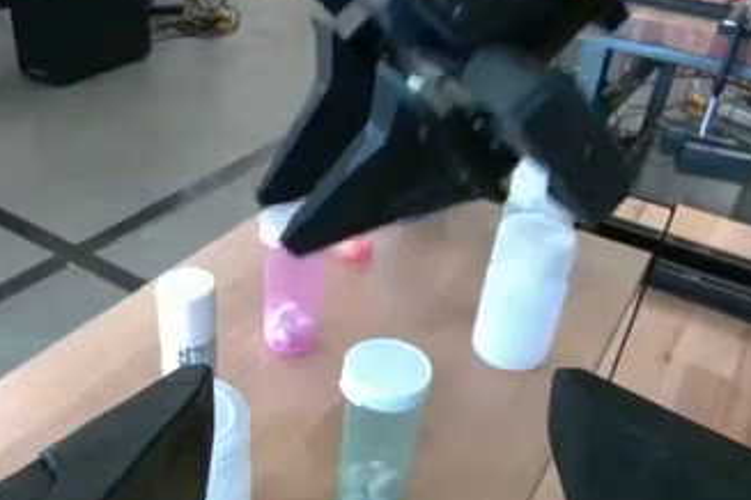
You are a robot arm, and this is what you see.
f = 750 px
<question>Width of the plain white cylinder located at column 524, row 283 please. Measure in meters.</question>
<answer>roughly 0.033m</answer>
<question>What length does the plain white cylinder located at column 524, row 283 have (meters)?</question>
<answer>roughly 0.067m</answer>
